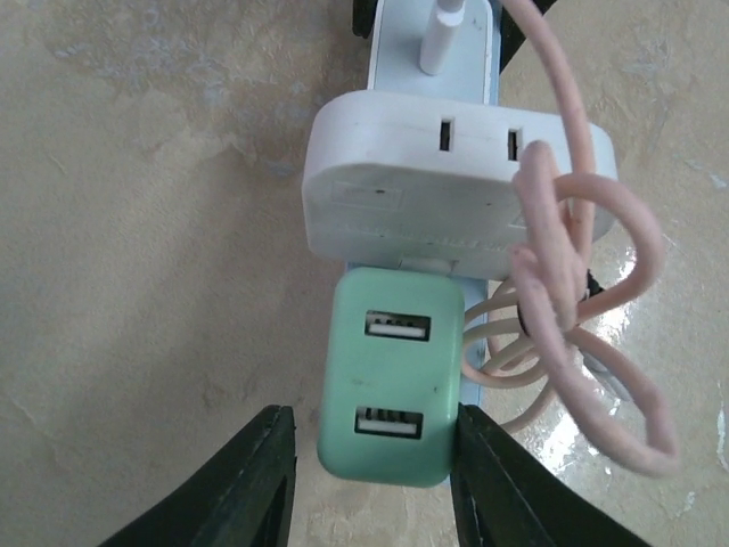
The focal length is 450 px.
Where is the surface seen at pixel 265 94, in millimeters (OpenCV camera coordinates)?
(-39, -70, 171)

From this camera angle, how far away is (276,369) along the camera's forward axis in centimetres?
15.2

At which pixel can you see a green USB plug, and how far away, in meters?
(393, 386), 0.085 meters

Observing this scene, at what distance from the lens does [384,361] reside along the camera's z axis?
8.6 centimetres

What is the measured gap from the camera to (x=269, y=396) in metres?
0.150

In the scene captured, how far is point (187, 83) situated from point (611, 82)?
0.565 ft

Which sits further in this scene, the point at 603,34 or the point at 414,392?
the point at 603,34

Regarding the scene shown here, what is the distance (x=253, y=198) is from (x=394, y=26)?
0.083 m

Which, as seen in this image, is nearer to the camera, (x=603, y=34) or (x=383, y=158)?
(x=383, y=158)

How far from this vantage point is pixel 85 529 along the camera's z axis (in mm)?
138

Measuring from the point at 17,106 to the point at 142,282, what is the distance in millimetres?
83

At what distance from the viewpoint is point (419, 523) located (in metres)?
0.146

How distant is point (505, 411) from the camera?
0.155 meters

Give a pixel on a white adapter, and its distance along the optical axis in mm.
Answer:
(457, 170), 78 mm

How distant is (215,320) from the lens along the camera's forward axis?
0.153 metres

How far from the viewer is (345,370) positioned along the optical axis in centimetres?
8.6

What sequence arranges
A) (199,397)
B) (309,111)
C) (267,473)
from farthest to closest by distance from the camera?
(309,111), (199,397), (267,473)

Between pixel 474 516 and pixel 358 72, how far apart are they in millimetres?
159

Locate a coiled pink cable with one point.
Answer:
[568, 331]

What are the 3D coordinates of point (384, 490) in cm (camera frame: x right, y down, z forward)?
(0.6, 7.2, 14.7)
